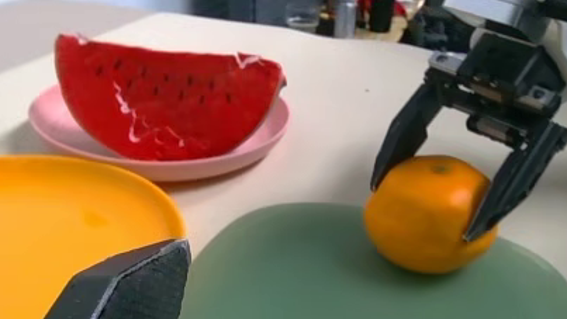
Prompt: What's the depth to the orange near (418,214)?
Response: 28 cm

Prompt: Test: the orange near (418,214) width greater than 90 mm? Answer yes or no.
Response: No

